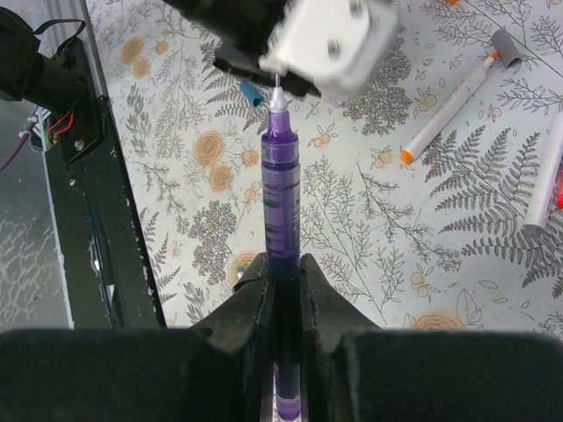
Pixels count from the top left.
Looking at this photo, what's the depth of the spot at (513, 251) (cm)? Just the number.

26.8

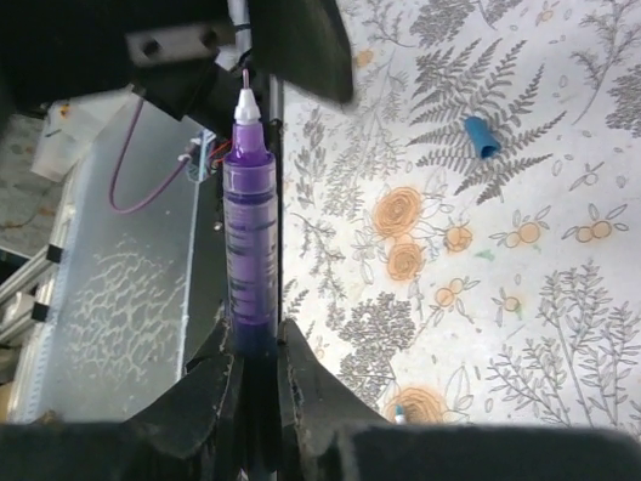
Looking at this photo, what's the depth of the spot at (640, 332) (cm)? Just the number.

25.8

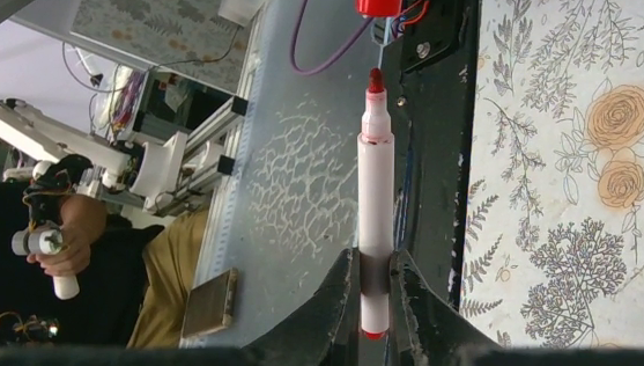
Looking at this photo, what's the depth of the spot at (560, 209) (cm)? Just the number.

28.7

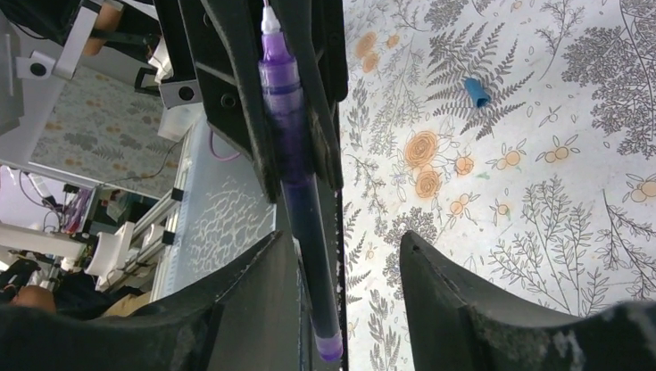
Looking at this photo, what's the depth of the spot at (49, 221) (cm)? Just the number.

262.1

